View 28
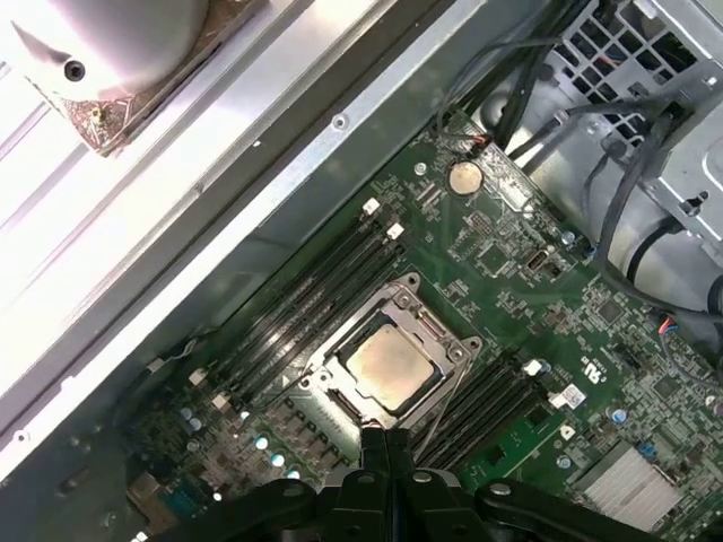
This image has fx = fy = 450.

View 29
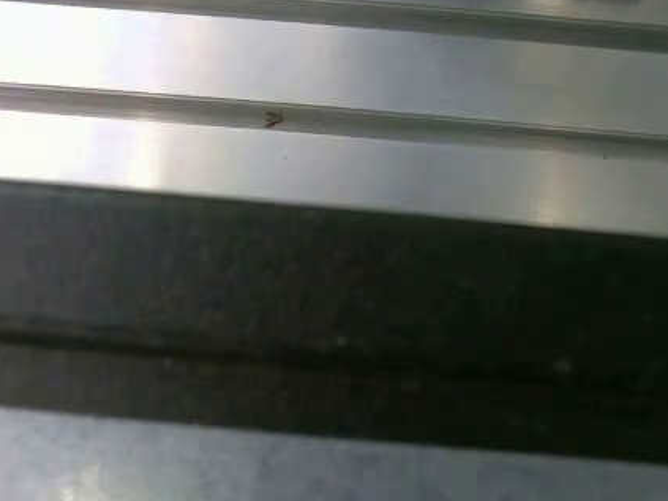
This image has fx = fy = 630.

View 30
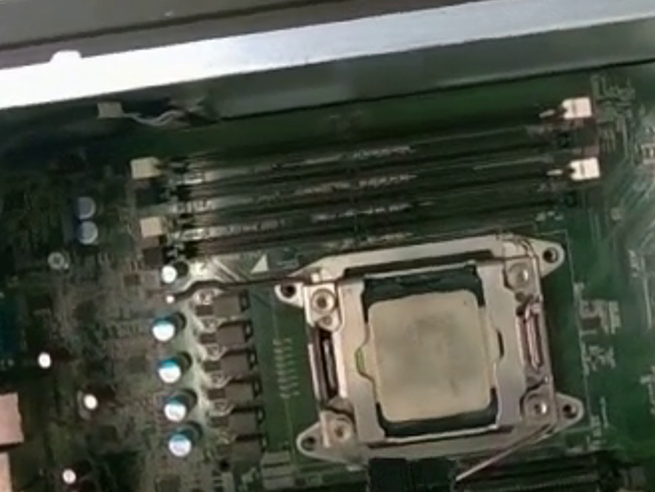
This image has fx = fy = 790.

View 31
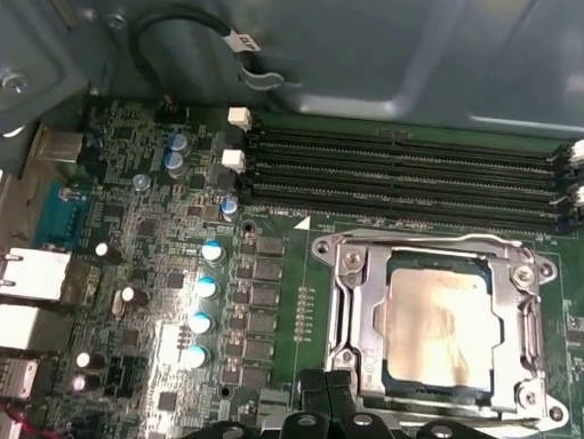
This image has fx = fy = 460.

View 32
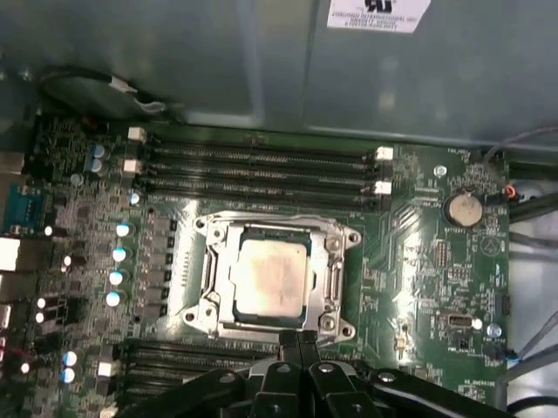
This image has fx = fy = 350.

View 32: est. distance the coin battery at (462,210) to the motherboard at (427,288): 52mm
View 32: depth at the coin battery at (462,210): 207mm
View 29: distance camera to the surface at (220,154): 215mm
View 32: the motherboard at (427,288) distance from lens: 208mm
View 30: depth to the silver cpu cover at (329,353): 282mm
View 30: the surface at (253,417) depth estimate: 285mm
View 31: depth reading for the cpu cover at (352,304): 178mm
